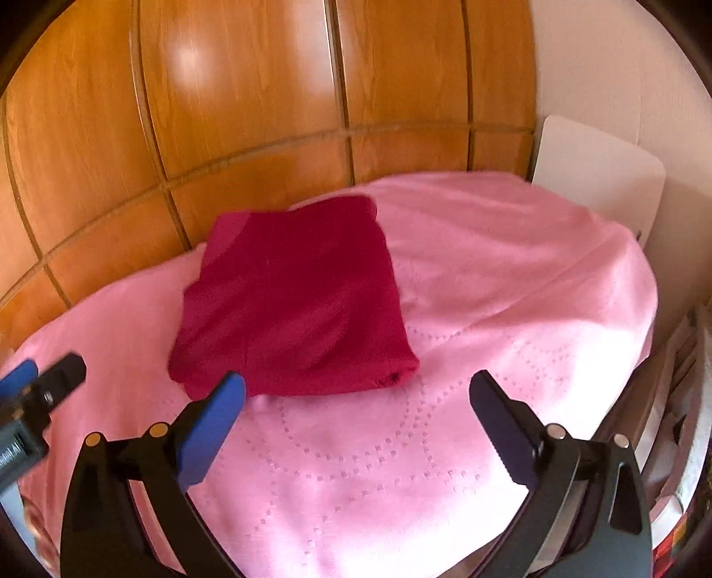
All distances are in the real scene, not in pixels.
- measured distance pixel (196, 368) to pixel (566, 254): 523 millimeters
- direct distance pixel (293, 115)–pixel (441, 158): 372 millimeters
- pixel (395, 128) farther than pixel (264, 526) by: 371 millimeters
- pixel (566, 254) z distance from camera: 358 millimeters
